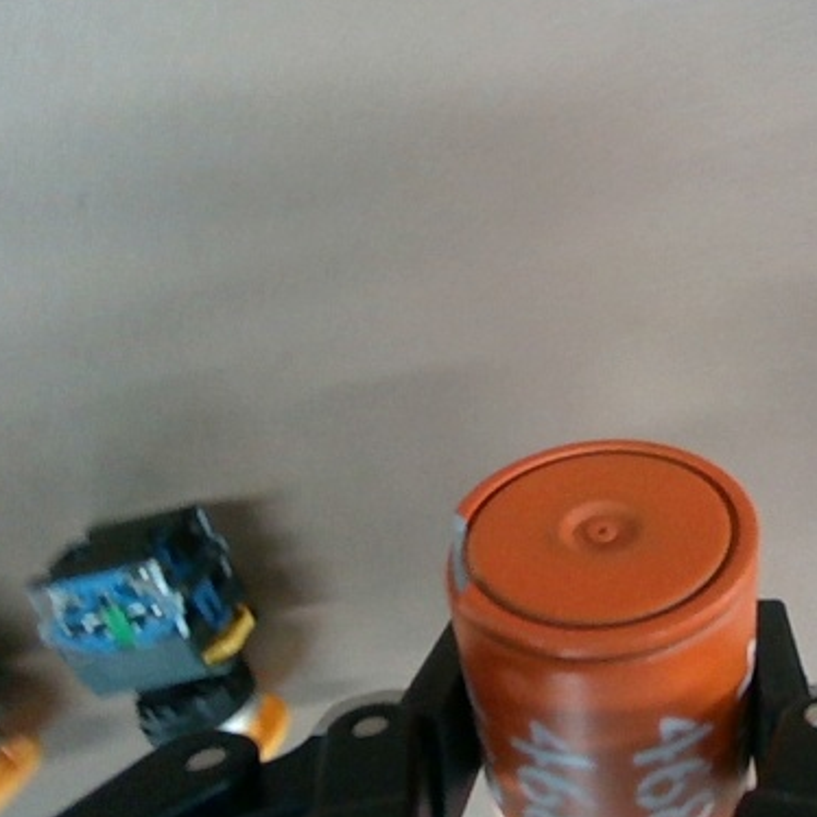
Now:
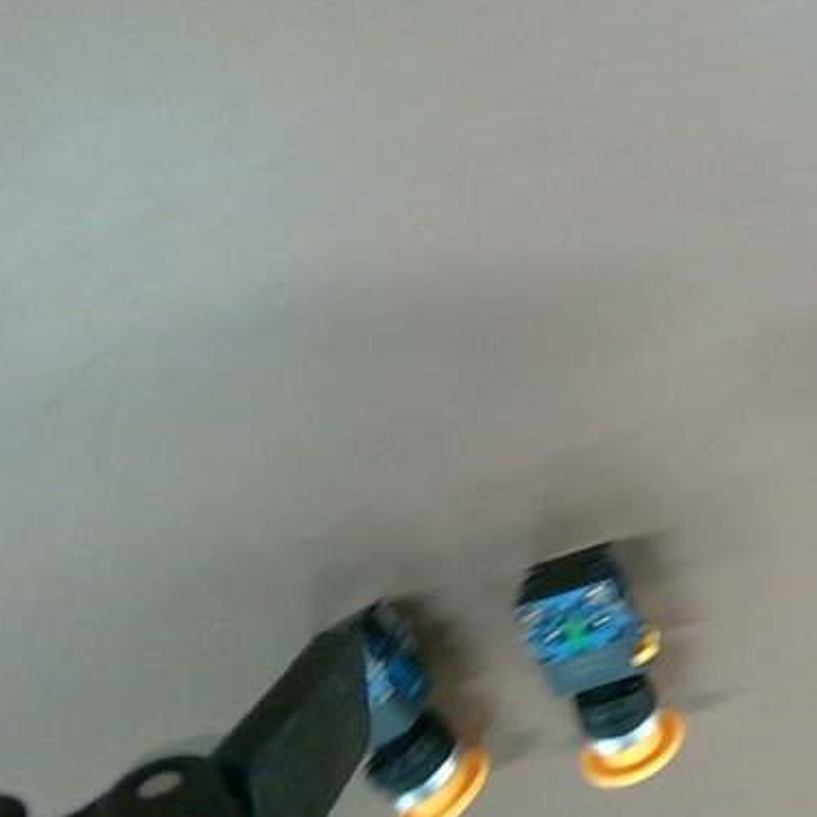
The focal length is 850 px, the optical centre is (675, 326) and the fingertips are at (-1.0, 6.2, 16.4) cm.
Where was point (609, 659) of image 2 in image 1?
[160, 659]
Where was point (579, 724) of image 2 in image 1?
[140, 725]
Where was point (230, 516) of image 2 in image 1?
out of view
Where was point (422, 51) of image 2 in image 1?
out of view
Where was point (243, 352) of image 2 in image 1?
out of view
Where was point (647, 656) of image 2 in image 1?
[232, 649]
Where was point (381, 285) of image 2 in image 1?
out of view
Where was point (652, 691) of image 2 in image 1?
[251, 683]
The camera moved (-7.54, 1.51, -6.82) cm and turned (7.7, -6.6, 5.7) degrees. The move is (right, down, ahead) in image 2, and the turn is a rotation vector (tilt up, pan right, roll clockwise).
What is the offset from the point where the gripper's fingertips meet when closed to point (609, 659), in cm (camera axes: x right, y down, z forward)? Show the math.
Match in image 1: (160, 659)
Lens distortion: small
Corrected for the turn = (160, 659) rotated by (-7.7, 6.6, -5.7) degrees = (297, 820)
Disparity in x = 297 - 609 = -312 px
Pixels from centre = 297 - 675 = -378 px
Depth = (focal length × move right - pixels from centre × move ahead) / disparity = (850 × (-7.54) - (-378) × (-6.82)) / (-312) = (-6409 - 2577.96) / (-312) = -8986.96 / (-312) = 28.8 cm
Right of the camera = (x - centre x) × depth / focal length = (609 - 675) × 28.8 / 850 = -2.2 cm
Down from the camera = (y - centre y) × depth / focal length = (659 - 326) × 28.8 / 850 = 11.3 cm
Offset = (right, down, depth) - fingertips = (-2.2, 11.3, 28.8) - (-1.0, 6.2, 16.4) = (-1.2, 5.1, 12.4) cm
Between the fingers? no
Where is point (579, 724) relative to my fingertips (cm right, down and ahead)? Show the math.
Match in image 1: (140, 725)
Lens distortion: small
Corrected for the turn = (140, 725) rotated by (-7.7, 6.6, -5.7) degrees = (280, 892)
Disparity in x = 280 - 579 = -299 px
Pixels from centre = 280 - 675 = -395 px
Depth = (focal length × move right - pixels from centre × move ahead) / disparity = (850 × (-7.54) - (-395) × (-6.82)) / (-299) = (-6409 - 2693.9) / (-299) = -9102.9 / (-299) = 30.4 cm
Right of the camera ≈ -3.4 cm
Down from the camera ≈ 14.4 cm
Offset = (right, down, depth) - fingertips = (-3.4, 14.4, 30.4) - (-1.0, 6.2, 16.4) = (-2.4, 8.2, 14.0) cm
Between the fingers? no
